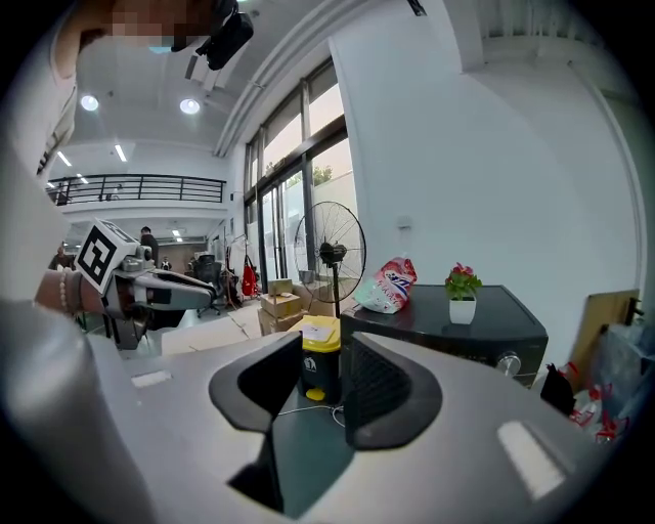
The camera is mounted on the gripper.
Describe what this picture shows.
A fisheye view from a gripper shows a bright, high-ceilinged room with a black appliance holding a potted plant and a red and white bag, a standing fan, a small bin, cardboard boxes, and a person's arm with a device bearing a black and white marker.

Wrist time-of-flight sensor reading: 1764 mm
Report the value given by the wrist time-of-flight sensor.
The wrist time-of-flight sensor reads 1764 mm.

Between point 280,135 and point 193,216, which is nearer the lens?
point 280,135

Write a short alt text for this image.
Wide-angle gripper view of an indoor workspace with tall windows and assorted household items.

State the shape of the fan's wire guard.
The fan's wire guard is round.

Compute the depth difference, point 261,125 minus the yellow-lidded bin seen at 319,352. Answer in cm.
212

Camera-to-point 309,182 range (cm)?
203

